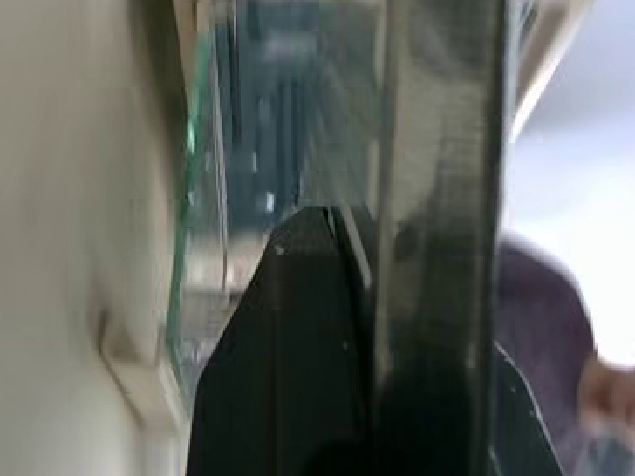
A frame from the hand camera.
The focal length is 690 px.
How far back from the lens is the spot at pixel <213, 468> in metres? Roughly is fine. Number only. 0.06
How far back from the lens is the spot at pixel <302, 363> in metres? Roughly is fine. Number only. 0.06
Work out how far the spot at pixel <344, 386> is from the camera's viewpoint. (in metres) Roughly is fine. Number only. 0.06
Roughly how far is the spot at pixel <290, 316> from the spot at pixel <344, 386> in the actual scene in metres? Roughly is fine. Number only. 0.01
Looking at this photo, what's the depth of the spot at pixel <201, 410> in metres? Roughly is fine. Number only. 0.06
i need the depth for the spot at pixel <290, 316>
(in metres) Roughly is fine. Number only. 0.07
